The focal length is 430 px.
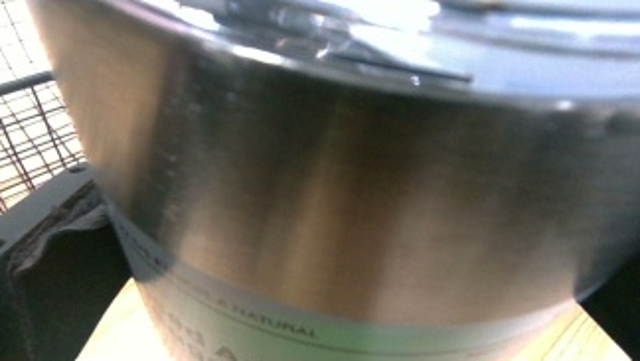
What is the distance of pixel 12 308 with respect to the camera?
59 millimetres

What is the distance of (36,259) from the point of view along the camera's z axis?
60 millimetres

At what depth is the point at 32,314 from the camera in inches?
2.38

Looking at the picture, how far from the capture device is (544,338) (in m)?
0.191

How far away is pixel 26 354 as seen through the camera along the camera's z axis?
6.2 cm

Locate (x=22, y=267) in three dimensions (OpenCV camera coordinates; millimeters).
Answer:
(-42, 12, 59)

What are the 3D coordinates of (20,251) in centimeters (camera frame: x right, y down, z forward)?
(-4.2, 1.0, 5.9)

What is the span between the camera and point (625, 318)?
72 mm

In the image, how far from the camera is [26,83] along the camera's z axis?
0.519 feet

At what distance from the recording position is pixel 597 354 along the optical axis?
7.41 inches

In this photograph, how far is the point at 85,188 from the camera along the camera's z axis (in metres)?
0.074
